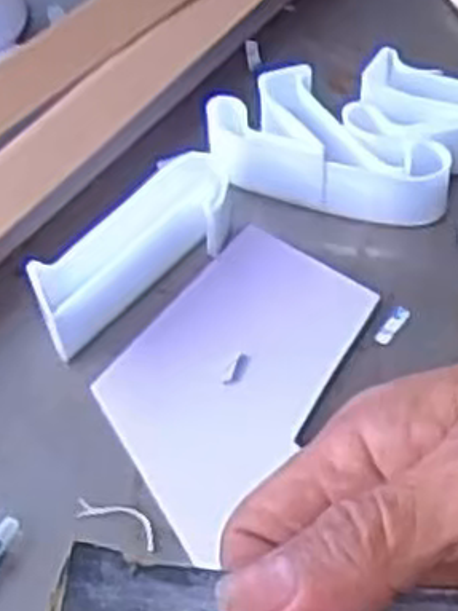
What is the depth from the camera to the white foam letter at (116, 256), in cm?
59.7
